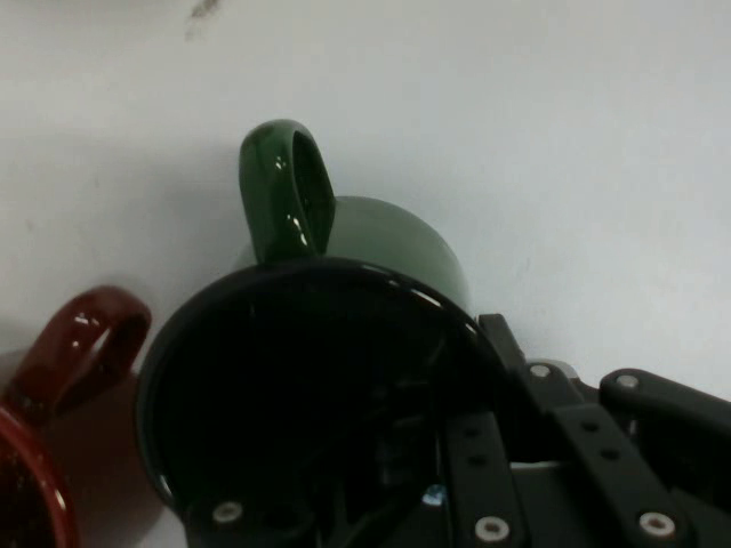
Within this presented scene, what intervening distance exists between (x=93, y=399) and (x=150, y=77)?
4.75 inches

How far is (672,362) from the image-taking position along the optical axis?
0.26m

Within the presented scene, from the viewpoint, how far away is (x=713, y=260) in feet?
0.86

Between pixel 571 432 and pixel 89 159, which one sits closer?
pixel 571 432

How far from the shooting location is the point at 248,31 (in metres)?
0.26

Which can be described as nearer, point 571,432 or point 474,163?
point 571,432

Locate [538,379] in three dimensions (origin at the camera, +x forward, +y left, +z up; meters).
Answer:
(0.148, -0.037, -0.023)

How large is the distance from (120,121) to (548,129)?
162 millimetres

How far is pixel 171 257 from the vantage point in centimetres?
26.5

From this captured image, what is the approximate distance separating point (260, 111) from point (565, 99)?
0.377 feet

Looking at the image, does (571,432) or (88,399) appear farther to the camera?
(88,399)

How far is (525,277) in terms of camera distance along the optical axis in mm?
263

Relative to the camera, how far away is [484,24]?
0.26 metres

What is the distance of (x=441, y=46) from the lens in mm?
261

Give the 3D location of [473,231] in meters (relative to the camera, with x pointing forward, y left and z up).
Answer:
(0.263, -0.041, 0.016)

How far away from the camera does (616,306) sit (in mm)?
263

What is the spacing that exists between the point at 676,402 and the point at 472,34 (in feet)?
0.56
